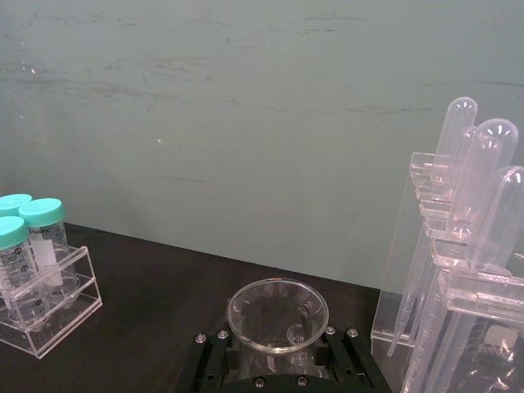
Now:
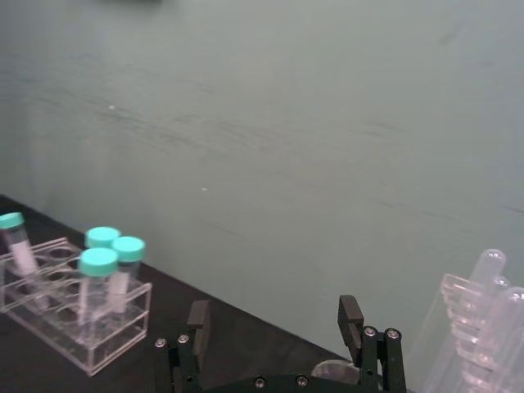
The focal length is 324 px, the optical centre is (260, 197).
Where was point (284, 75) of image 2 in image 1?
out of view
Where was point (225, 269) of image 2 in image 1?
[204, 220]
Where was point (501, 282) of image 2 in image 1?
[472, 133]
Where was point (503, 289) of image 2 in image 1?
[474, 140]
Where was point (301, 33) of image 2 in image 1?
out of view
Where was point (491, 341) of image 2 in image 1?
[467, 211]
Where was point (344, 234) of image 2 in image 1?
[315, 154]
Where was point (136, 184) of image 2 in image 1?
[88, 153]
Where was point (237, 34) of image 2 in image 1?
out of view
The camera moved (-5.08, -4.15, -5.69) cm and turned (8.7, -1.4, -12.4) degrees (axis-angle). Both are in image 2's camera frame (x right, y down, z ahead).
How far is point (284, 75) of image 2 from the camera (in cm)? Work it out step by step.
In image 1: out of view, so can't triangulate
Depth by eye ≈ 66.5 cm
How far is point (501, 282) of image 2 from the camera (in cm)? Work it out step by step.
In image 1: (472, 133)
Lens distortion: small
With the camera's turn undone = (472, 133) rotated by (-8.7, 1.4, 12.4) degrees = (485, 230)
Disparity in y = 230 - 282 = -52 px
Pixels from centre = 230 - 197 = 33 px
Depth = (focal length · move down - pixels from centre · move ahead) / disparity = (324 · (-4.15) - 33 · (-5.69)) / (-52) = (-1344.6 - (-187.77)) / (-52) = -1156.83 / (-52) = 22.2 cm
